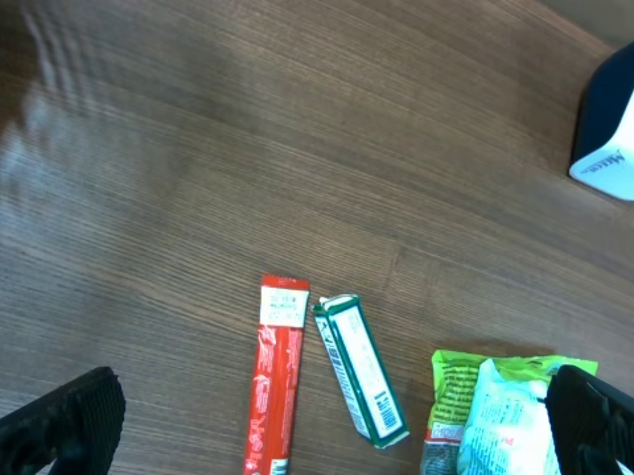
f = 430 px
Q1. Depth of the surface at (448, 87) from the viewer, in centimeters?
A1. 36.1

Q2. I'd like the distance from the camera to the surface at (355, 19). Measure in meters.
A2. 0.349

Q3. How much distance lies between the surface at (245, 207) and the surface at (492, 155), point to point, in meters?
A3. 0.215

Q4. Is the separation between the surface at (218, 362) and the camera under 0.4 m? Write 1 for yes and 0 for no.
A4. 1

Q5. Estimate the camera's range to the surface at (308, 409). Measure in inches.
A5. 11.5

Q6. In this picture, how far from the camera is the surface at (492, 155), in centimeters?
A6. 36.1

